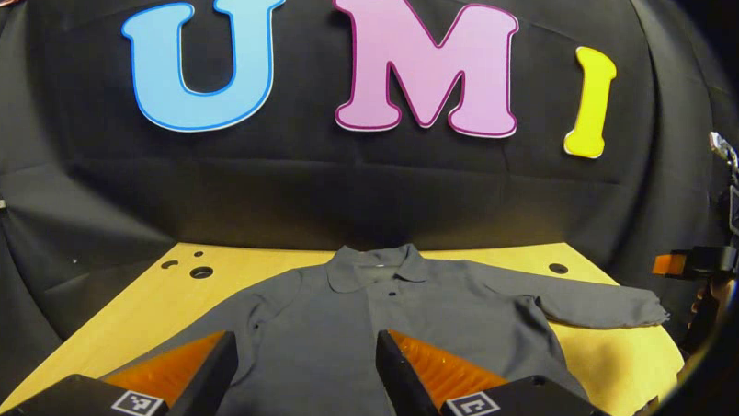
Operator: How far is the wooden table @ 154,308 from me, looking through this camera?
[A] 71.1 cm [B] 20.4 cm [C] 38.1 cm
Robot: [C]
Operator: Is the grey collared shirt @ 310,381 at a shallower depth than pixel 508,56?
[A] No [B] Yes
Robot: [B]
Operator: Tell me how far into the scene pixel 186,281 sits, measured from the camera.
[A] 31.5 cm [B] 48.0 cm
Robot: [B]
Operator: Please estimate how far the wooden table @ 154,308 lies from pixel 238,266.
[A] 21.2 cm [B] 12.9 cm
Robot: [A]
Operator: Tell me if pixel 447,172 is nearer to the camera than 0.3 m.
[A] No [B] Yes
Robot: [A]
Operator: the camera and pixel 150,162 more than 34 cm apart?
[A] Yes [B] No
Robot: [A]
